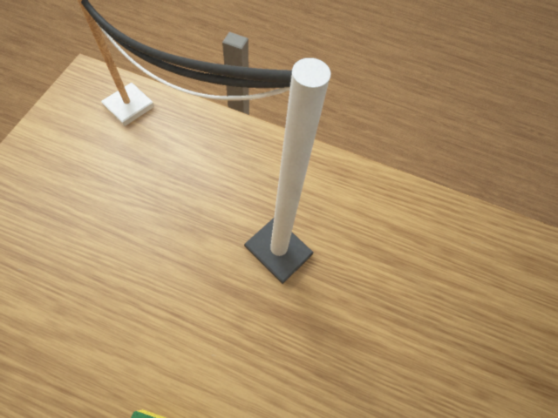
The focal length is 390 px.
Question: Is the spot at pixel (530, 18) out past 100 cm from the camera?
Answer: Yes

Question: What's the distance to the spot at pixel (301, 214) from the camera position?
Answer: 61 cm

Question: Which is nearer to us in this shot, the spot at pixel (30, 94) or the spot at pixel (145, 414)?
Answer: The spot at pixel (145, 414)

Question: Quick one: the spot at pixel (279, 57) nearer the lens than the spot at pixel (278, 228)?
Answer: No

